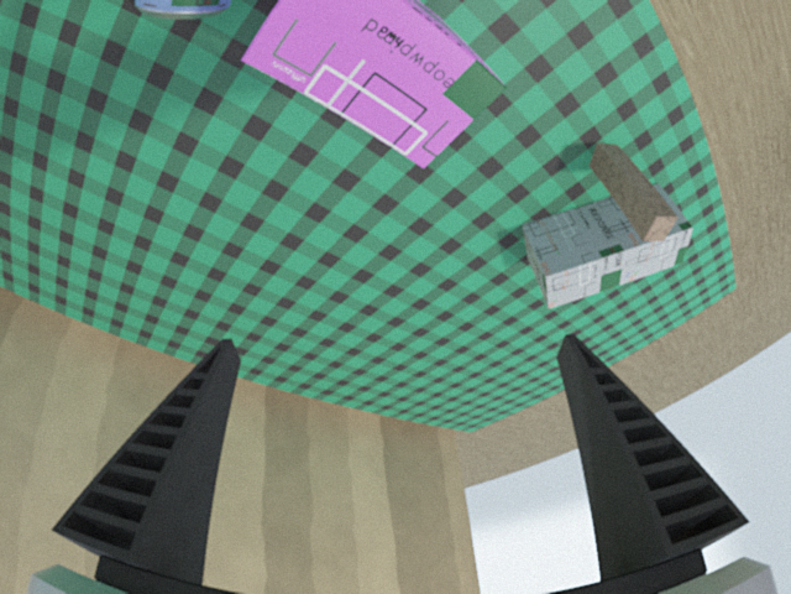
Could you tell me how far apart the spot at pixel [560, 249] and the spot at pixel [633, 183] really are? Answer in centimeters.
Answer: 8.9
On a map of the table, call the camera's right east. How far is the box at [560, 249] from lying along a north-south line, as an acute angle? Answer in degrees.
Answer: 73
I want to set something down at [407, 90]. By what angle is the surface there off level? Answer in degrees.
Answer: 0
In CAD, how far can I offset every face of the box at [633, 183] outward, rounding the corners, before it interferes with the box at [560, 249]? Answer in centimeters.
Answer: 3.6
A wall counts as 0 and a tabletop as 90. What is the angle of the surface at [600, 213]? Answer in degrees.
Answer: 0
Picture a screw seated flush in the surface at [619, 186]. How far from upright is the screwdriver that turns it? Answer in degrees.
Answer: 90
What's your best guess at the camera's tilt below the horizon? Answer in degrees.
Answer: 38
